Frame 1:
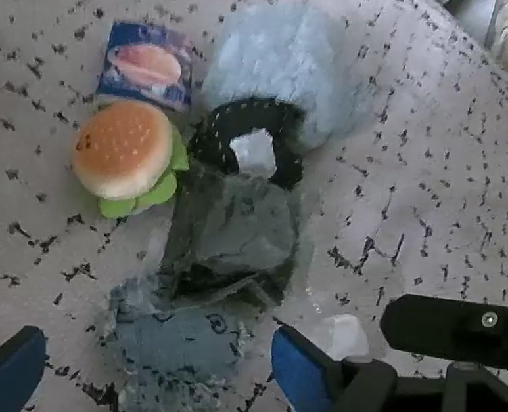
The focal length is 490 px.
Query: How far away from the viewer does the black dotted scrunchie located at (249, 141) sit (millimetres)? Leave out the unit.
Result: 234
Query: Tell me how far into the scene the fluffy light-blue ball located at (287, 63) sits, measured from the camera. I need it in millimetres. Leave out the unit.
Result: 234
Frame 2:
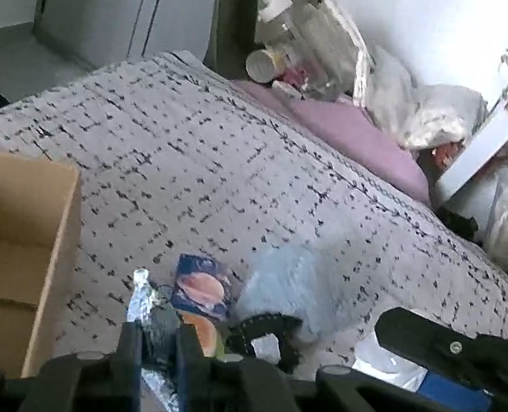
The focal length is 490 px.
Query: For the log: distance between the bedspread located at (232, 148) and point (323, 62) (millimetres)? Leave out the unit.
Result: 371
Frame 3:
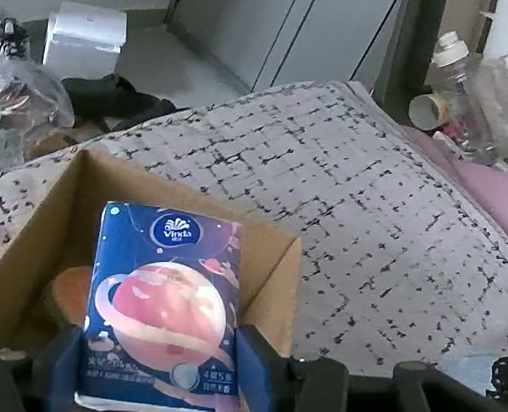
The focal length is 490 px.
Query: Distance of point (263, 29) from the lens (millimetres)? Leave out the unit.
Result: 1355
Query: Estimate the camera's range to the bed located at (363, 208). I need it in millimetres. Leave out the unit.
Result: 499
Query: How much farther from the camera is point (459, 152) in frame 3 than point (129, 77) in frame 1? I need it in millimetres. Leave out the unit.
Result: 513
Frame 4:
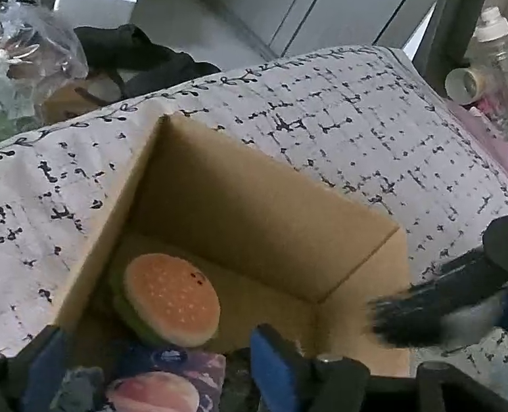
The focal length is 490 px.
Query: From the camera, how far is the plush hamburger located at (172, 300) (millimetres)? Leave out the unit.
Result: 239
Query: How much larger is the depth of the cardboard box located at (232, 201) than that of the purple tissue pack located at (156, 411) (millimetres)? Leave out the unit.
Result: 89
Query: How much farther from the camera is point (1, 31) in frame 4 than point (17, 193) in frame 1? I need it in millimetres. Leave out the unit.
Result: 620
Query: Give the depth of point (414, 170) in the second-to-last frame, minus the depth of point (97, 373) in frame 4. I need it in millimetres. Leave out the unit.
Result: 395
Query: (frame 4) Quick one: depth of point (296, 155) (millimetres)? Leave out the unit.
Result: 409
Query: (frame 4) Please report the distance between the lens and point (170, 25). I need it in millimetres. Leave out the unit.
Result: 1275
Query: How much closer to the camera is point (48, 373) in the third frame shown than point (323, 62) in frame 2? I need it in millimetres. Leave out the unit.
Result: 777
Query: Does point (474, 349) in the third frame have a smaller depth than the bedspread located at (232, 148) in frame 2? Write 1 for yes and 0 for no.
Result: 1
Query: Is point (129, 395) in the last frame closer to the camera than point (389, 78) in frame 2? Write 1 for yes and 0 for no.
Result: 1
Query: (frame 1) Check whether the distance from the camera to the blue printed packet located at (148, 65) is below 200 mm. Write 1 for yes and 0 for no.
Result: 0
